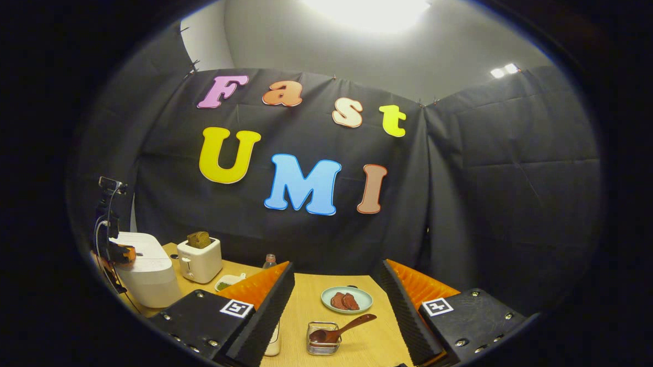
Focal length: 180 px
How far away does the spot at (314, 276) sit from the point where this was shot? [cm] 75.5 cm from the camera.
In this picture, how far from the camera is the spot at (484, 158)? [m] 0.611 m.
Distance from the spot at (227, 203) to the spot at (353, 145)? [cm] Close to 75.9 cm.
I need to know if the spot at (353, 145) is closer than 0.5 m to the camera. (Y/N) N
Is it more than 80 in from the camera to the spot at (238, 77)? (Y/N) N
